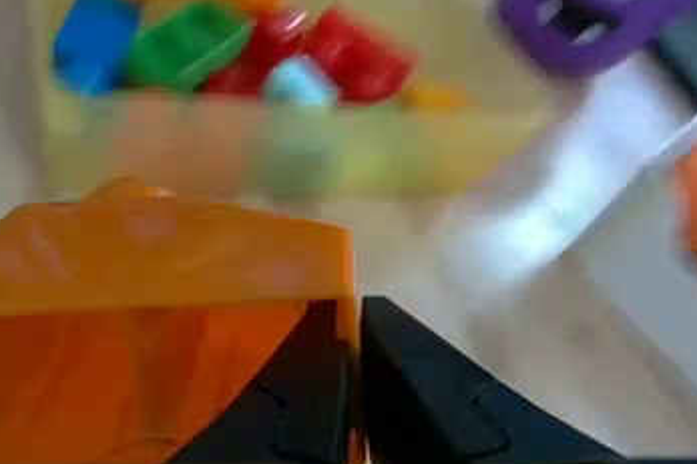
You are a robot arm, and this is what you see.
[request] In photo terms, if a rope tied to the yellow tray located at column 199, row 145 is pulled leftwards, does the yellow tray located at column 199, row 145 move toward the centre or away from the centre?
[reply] away from the centre
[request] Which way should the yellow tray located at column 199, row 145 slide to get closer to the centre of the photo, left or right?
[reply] right
